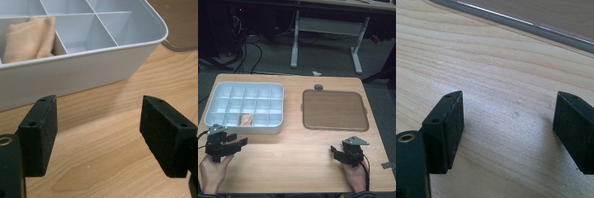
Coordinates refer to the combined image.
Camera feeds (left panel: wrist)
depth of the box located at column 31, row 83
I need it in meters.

0.150 m from the camera.

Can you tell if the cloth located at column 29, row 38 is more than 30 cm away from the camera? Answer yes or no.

no

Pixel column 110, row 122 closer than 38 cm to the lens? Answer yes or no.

yes

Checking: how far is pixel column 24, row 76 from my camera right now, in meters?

Depth: 0.136 m.

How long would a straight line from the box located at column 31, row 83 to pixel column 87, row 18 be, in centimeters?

I'd say 12.0 cm.

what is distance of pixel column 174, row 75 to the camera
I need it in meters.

Around 0.301 m.

